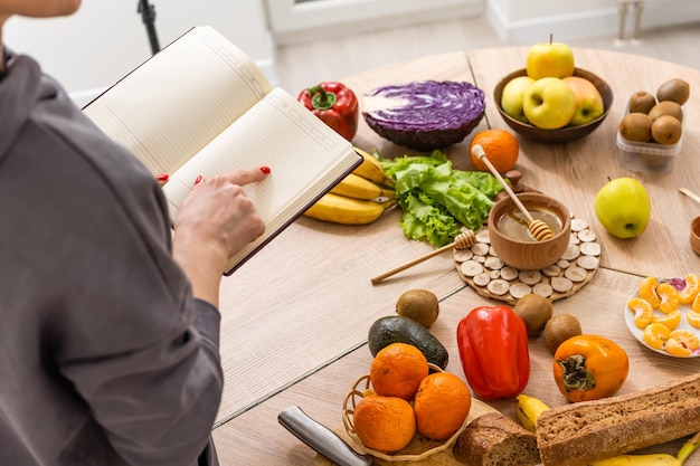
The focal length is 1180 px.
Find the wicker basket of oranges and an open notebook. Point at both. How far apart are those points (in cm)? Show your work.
Wicker basket of oranges: at (406, 407), depth ≈ 125.3 cm
Open notebook: at (224, 129), depth ≈ 141.9 cm
Difference in the image plane ≈ 37.5 cm
Depth difference = 141.9 − 125.3 = 16.6 cm
Total distance = √(difference in the image plane² + depth difference²) = √(37.5² + 16.6²) = 41.0 cm
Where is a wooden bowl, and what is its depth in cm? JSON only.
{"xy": [563, 131], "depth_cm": 168.8}
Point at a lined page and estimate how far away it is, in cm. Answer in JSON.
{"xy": [277, 151], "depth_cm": 139.4}
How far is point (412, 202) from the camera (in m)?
1.607
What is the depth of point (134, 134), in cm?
136.1
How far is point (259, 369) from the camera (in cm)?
139.4
